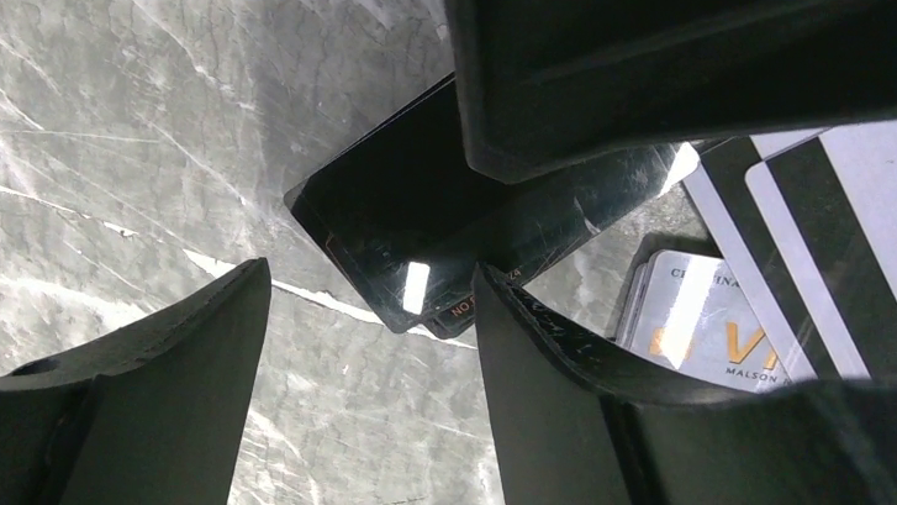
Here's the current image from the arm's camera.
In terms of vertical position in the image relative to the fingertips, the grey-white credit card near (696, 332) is further down.
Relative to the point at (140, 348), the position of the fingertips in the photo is higher.
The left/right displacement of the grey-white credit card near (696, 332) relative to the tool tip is 0.092 m to the right.
